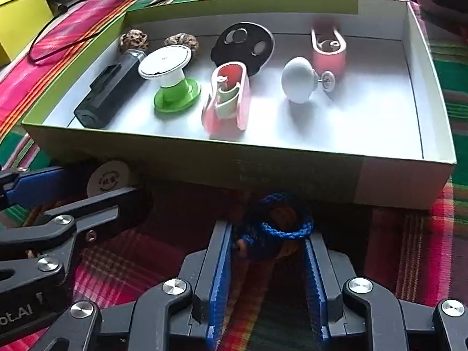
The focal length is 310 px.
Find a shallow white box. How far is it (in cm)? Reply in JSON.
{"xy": [375, 140], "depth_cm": 15.4}
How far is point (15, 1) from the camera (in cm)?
33.0
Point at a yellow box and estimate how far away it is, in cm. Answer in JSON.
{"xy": [9, 29], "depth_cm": 32.9}
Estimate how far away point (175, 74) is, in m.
0.17
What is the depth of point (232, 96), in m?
0.17
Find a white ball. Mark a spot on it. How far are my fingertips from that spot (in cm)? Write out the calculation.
Where the fingertips would meet: at (265, 235), depth ≈ 12.9 cm
White ball: at (300, 79), depth ≈ 16.4 cm
Ahead = object depth - fingertip depth = 16.4 - 12.9 = 3.5 cm
Right of the fingertips ≈ 1.9 cm
Down from the fingertips ≈ -7.5 cm
Total distance = sqrt(ahead^2 + right^2 + down^2) = sqrt(3.5^2 + 1.9^2 + (-7.5)^2) = 8.5 cm
